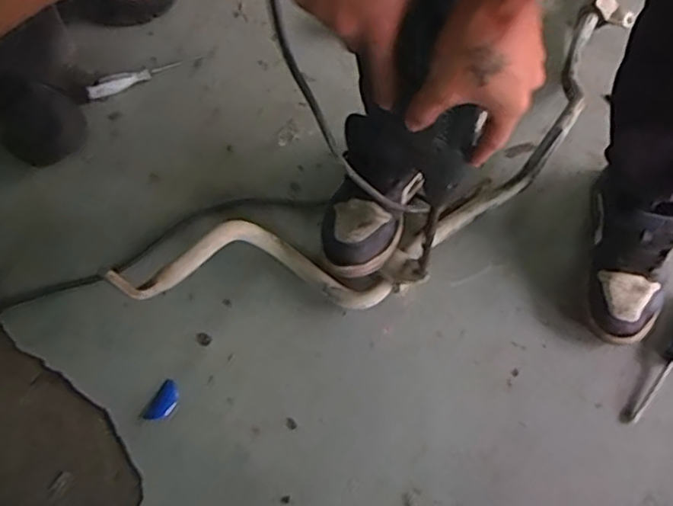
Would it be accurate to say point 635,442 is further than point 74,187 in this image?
No

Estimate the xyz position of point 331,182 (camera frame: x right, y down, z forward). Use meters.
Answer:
(-0.007, -0.105, 0.900)

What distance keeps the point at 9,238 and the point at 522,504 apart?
78.3cm

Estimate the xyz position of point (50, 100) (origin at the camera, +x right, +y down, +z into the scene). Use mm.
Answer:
(-411, -218, 866)

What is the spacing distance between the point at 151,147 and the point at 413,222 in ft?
1.40

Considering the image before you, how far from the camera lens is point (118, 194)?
90.9 centimetres

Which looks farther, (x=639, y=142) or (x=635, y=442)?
(x=635, y=442)

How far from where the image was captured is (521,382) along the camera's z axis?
0.78m

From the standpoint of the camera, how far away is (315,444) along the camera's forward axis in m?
0.75

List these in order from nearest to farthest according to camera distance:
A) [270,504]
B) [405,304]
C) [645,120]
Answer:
[645,120], [270,504], [405,304]

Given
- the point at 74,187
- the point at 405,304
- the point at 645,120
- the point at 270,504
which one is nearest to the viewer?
the point at 645,120

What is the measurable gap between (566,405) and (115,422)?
1.885 ft

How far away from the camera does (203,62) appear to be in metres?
1.01

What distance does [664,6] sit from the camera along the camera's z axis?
0.60 meters

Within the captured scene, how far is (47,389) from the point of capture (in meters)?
0.78

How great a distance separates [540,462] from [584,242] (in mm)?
319

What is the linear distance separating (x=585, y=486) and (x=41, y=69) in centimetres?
90.0

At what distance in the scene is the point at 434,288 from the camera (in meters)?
0.84

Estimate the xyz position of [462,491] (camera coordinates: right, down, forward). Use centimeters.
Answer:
(15.3, 28.9, 73.3)

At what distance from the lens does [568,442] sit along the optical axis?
75.2cm

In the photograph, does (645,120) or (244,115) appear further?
(244,115)

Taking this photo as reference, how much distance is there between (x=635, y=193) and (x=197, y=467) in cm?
62.9

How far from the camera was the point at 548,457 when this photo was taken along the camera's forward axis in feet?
2.44
